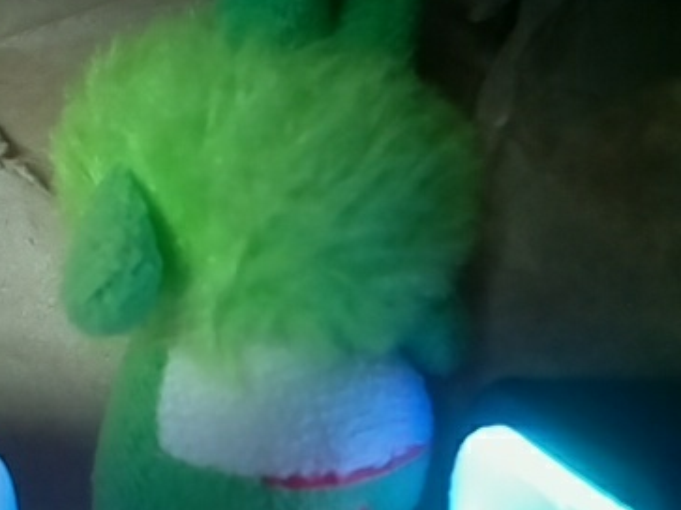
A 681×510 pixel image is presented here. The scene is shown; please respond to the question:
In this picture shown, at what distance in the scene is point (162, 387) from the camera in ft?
0.19

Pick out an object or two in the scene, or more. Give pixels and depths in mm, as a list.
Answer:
- green animal [272, 254]: 56 mm

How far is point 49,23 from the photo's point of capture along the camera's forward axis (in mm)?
92

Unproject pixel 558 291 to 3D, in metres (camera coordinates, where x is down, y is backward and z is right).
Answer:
(0.005, -0.092, 0.030)

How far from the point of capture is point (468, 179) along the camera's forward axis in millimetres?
68

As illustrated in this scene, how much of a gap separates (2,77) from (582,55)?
0.285ft

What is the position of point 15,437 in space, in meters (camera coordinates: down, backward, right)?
(0.026, -0.079, -0.044)

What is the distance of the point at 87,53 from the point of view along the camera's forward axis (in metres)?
0.09

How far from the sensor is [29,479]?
0.08 m

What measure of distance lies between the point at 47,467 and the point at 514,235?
0.237 feet

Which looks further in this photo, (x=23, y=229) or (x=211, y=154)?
(x=23, y=229)

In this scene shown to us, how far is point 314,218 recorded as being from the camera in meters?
0.06

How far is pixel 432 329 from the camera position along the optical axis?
0.215 feet

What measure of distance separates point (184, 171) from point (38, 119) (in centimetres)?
4.9

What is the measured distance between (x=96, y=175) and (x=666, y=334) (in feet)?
0.26

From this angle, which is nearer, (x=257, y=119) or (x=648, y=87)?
(x=257, y=119)

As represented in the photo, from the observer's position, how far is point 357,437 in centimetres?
6.0
